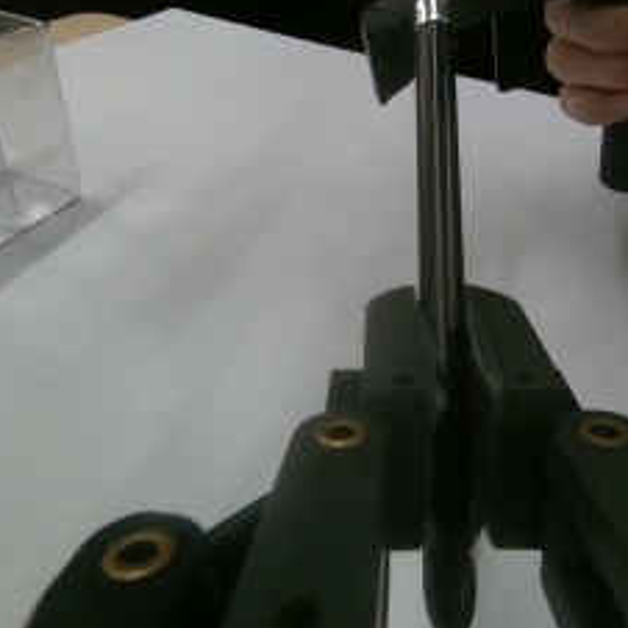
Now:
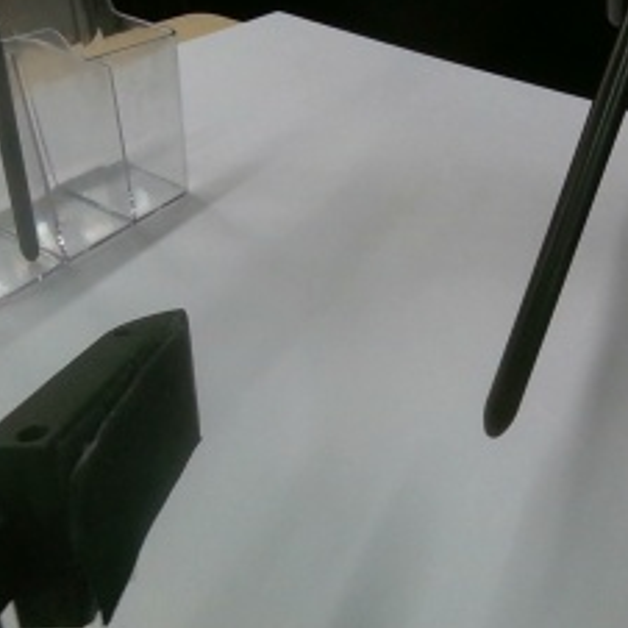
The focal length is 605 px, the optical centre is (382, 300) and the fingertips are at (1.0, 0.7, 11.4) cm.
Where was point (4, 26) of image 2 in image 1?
out of view
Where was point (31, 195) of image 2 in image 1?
out of view
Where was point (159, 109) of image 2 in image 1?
[38, 111]
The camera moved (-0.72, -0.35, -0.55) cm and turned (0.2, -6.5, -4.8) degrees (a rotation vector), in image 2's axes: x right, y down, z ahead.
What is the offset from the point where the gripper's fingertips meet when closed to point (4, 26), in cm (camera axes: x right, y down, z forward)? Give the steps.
Match in image 1: out of view, so can't triangulate
Depth ~ 26.0 cm
Right of the camera ~ -16.5 cm
Down from the camera ~ -12.0 cm
From the fingertips = (right, down, depth) - fingertips = (-16.5, -12.0, 26.0) - (1.0, 0.7, 11.4) = (-17.5, -12.7, 14.6) cm
Between the fingers? no
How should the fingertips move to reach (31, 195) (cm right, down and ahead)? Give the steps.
Match in image 1: out of view, so can't triangulate
Depth ~ 24.2 cm
Right of the camera ~ -14.2 cm
Down from the camera ~ -4.2 cm
From the fingertips = (right, down, depth) - fingertips = (-14.2, -4.2, 24.2) - (1.0, 0.7, 11.4) = (-15.2, -4.9, 12.8) cm
Between the fingers? no
